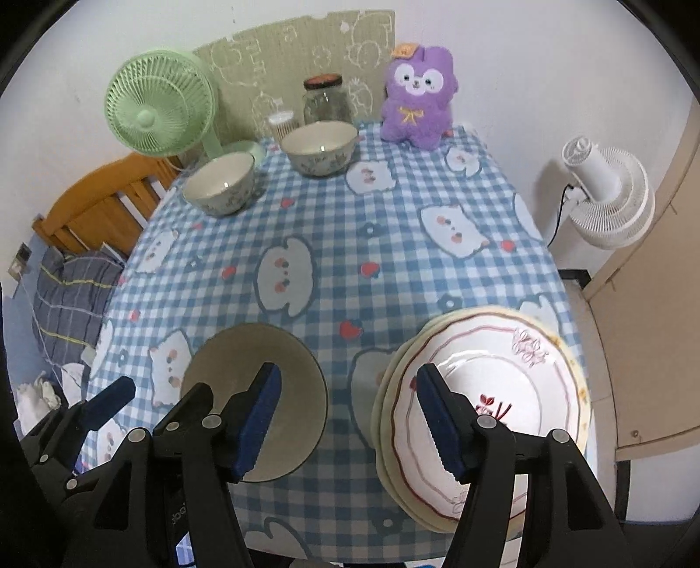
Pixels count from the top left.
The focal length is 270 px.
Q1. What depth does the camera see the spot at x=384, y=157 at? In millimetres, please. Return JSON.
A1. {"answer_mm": 430}

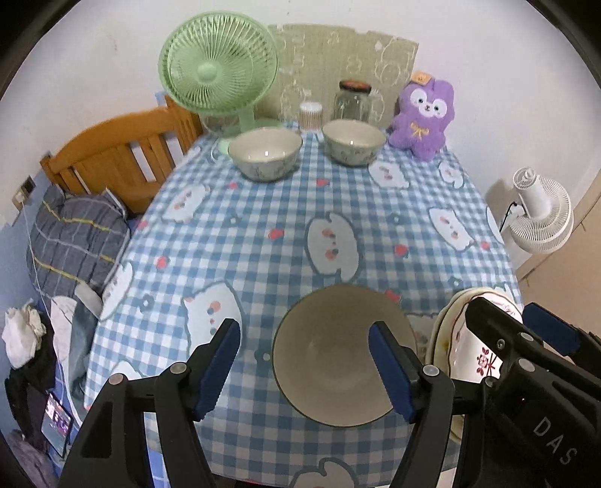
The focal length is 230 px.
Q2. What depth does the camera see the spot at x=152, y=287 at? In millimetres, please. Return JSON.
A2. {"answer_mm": 284}

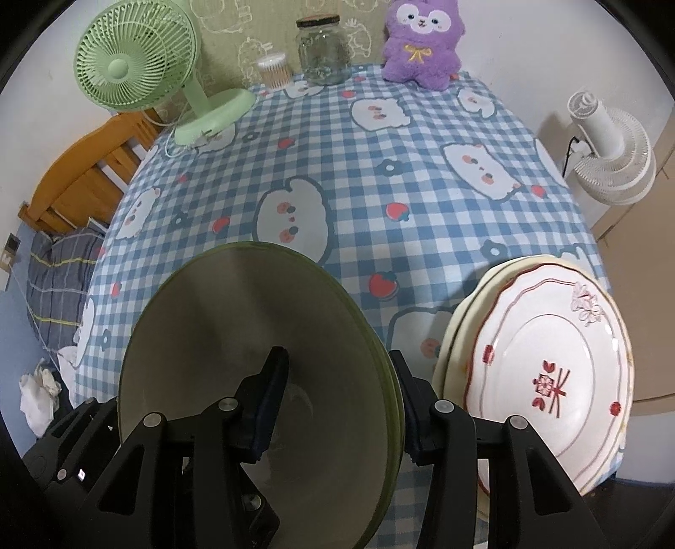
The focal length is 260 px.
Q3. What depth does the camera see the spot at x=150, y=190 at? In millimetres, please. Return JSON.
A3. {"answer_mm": 319}

